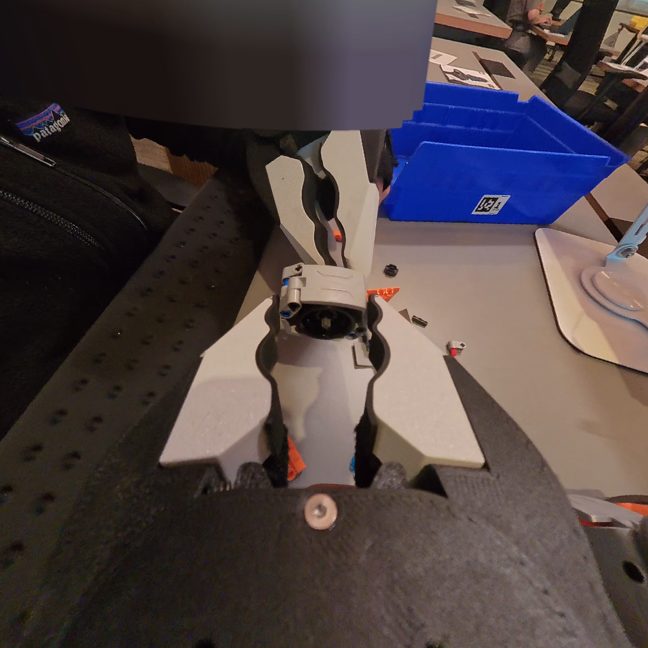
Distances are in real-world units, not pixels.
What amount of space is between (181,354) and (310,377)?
0.103 metres

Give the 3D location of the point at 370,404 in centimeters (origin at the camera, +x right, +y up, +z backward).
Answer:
(1.3, -2.2, -7.5)

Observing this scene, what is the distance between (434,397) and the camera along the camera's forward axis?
0.253ft

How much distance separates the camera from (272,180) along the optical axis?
0.176 metres

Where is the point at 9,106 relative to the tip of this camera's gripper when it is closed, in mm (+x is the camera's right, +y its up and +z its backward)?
(-194, 119, -15)

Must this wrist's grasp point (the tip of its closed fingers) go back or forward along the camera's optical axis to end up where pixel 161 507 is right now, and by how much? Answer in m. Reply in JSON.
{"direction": "back", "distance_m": 0.099}

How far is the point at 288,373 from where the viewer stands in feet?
0.757

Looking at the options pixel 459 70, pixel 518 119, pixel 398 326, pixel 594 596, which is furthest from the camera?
pixel 459 70

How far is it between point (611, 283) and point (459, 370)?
40.2cm

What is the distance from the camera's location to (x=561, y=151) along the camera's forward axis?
0.402 meters

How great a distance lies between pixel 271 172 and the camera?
0.176 m

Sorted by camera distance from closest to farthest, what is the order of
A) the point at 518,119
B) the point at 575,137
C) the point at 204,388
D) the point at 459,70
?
the point at 204,388 < the point at 575,137 < the point at 518,119 < the point at 459,70

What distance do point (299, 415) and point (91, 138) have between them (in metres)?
0.277

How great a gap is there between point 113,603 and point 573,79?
3.031 m

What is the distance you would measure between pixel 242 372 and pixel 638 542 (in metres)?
0.147

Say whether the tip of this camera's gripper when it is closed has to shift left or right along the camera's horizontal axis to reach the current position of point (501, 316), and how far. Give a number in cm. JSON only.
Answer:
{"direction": "right", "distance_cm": 19.4}

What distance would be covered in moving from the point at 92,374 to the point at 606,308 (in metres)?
0.513

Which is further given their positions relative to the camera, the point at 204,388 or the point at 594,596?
the point at 204,388

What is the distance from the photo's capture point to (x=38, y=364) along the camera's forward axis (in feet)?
0.648

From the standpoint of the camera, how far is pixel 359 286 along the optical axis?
0.443 ft

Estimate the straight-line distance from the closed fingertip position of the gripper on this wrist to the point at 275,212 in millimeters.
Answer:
69

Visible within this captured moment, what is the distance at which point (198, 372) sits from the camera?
8.5cm

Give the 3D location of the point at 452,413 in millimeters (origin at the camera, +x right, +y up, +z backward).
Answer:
(34, -24, -72)

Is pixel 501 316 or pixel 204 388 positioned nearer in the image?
pixel 204 388

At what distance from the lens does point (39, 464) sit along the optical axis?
0.518 feet

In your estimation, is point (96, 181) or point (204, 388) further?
point (96, 181)

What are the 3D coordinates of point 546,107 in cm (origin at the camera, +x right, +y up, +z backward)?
(34.5, 33.6, -42.2)
